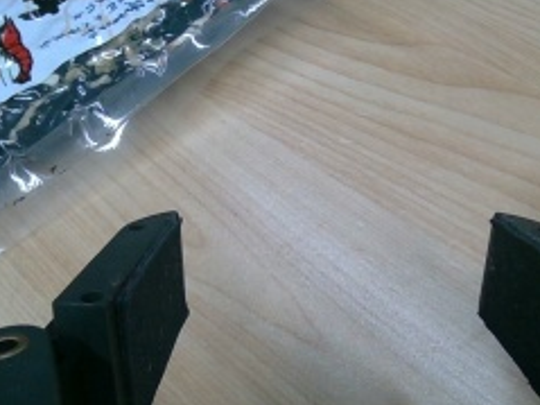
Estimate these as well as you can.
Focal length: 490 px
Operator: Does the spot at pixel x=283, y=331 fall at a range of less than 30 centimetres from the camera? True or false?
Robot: True
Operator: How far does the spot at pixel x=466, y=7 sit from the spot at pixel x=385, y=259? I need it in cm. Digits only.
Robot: 13.7
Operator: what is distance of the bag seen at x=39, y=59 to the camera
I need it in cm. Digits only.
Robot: 18.5
